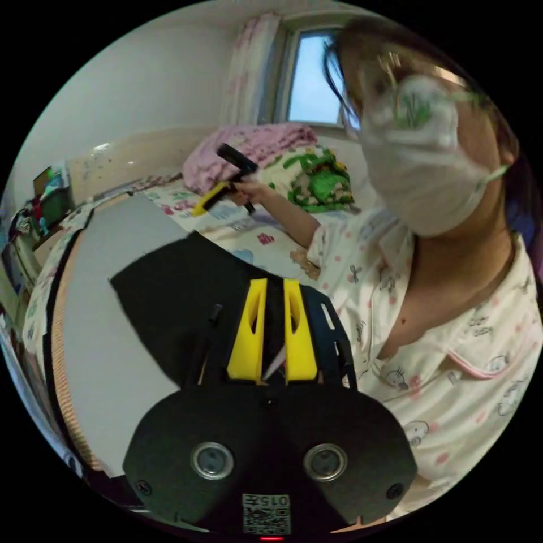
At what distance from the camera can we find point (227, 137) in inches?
37.24

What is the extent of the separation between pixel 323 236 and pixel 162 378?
511mm

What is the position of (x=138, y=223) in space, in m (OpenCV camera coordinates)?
(-0.617, -0.246, 0.550)

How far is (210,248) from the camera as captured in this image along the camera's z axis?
0.43m

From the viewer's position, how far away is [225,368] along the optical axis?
0.06 metres

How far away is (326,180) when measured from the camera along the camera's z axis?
0.87 m

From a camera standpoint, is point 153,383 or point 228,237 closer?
point 153,383

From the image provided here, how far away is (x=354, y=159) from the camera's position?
940 millimetres

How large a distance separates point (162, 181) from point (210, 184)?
83.8 centimetres

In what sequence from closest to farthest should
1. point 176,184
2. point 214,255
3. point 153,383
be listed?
point 153,383, point 214,255, point 176,184

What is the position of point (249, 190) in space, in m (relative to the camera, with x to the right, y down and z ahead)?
(-0.072, -0.264, 0.439)

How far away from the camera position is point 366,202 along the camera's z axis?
105.4 cm

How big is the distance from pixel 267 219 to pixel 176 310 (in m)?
0.52

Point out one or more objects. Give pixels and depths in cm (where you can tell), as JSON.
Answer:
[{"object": "pink blanket", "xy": [254, 148], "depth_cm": 78.3}, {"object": "curtained window", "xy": [314, 79]}, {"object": "black cotton t-shirt", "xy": [169, 294], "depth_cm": 30.1}]

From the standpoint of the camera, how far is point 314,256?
0.47m

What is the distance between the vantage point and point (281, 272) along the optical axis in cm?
43.2

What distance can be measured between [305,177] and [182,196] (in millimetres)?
758

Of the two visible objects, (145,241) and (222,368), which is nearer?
(222,368)
